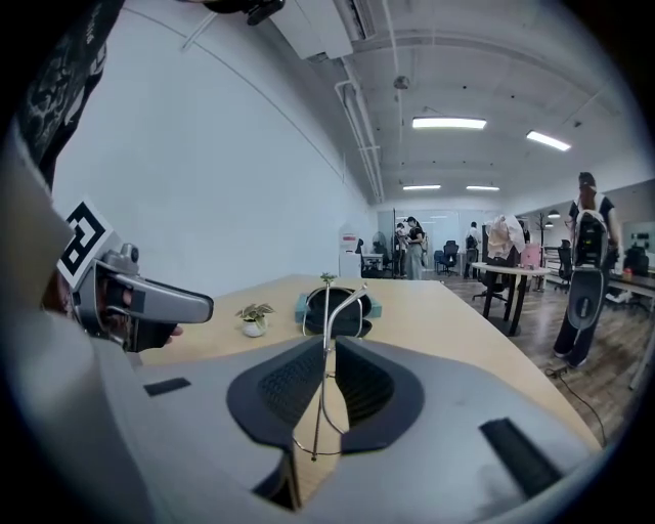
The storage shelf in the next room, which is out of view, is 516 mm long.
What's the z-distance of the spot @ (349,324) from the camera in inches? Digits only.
13.9

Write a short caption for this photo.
Gripper view over a wooden table in a busy workspace

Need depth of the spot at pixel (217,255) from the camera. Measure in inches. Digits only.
26.3

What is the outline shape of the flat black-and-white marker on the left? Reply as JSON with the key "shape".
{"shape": "square"}

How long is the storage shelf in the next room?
516 mm

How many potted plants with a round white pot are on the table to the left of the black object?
There is one potted plant in a white pot there.

